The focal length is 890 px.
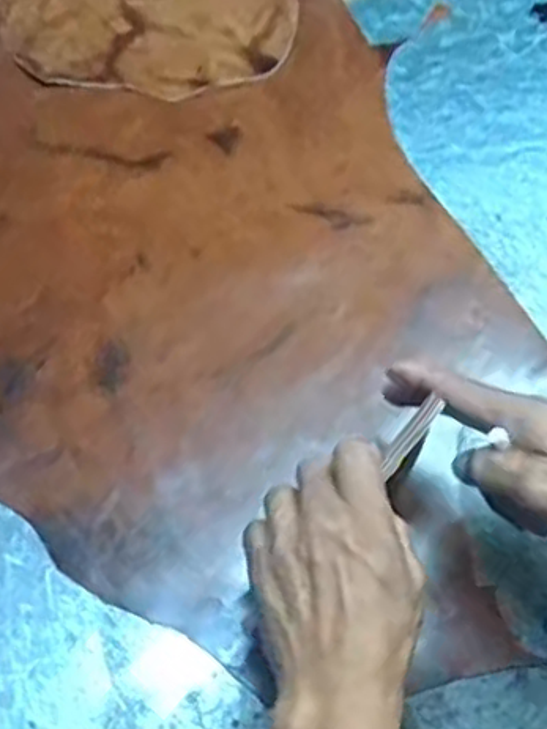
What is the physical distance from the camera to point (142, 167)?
668 mm

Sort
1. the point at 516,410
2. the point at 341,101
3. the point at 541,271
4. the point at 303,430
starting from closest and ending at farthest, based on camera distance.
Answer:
the point at 516,410, the point at 303,430, the point at 541,271, the point at 341,101

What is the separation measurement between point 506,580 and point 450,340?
164 mm

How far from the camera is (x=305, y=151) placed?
2.243ft

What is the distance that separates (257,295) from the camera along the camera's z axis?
61.7 centimetres

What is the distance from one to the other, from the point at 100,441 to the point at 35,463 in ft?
0.140

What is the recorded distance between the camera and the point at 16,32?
704mm

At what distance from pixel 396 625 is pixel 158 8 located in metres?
0.543

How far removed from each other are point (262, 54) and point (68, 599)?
45.9cm

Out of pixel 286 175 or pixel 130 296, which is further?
pixel 286 175

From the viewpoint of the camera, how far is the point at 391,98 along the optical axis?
2.347 feet

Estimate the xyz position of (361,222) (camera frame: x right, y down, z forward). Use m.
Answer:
(0.062, -0.100, 0.643)

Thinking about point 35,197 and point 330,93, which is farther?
point 330,93

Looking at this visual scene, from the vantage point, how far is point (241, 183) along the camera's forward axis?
0.667 m

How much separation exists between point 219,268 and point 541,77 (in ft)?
1.012

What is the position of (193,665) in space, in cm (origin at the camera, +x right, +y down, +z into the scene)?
(-4.5, 16.9, 48.9)

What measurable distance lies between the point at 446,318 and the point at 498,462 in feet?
0.581

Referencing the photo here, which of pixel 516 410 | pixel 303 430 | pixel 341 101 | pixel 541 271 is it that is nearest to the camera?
pixel 516 410

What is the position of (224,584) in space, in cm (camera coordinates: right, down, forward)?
(-2.8, 12.9, 51.2)

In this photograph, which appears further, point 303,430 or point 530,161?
point 530,161

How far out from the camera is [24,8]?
710 mm

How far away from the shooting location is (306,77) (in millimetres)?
725

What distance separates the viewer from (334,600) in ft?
1.303
